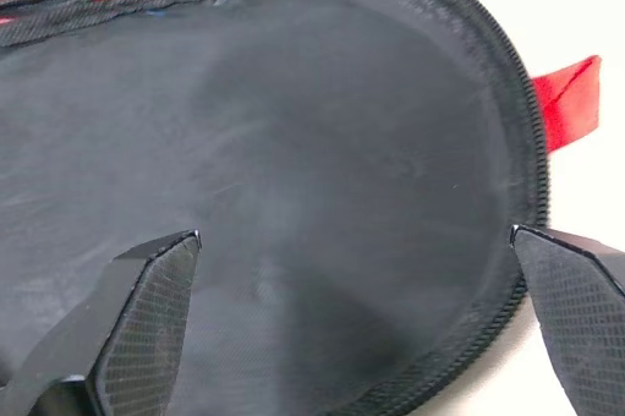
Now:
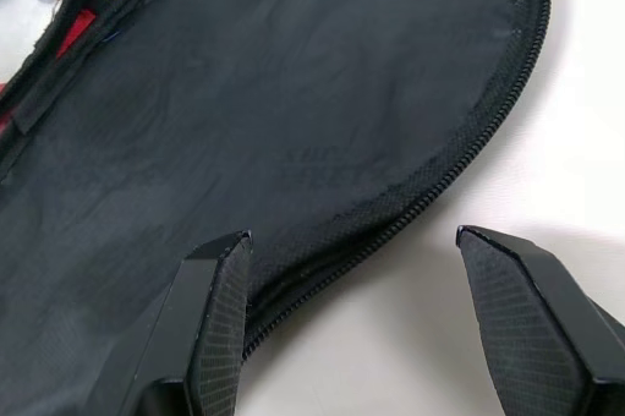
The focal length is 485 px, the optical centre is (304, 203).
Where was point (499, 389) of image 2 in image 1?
on the gripper
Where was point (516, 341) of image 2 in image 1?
on the gripper
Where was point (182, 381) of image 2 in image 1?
on the gripper
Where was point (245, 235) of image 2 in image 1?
on the gripper
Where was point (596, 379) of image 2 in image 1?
on the gripper
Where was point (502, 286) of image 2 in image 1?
on the gripper
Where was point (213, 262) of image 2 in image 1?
on the gripper
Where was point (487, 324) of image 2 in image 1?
on the gripper
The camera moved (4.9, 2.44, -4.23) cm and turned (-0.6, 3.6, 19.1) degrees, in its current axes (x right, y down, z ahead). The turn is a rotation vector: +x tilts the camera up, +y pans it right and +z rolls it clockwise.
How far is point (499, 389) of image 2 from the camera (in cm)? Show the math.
Match in image 1: it moves with the camera, so can't triangulate
Depth ≈ 8.6 cm
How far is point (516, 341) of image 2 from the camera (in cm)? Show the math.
Match in image 1: it moves with the camera, so can't triangulate
Depth ≈ 7.8 cm
